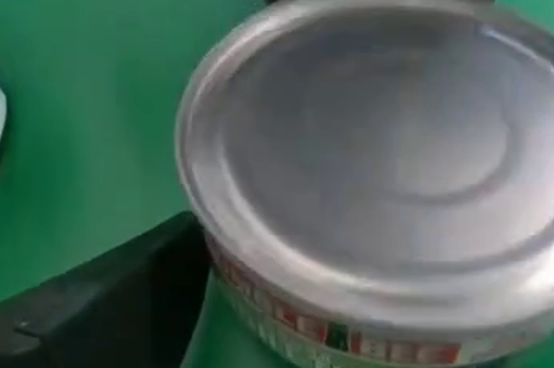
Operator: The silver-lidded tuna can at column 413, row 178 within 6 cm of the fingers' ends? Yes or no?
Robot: yes
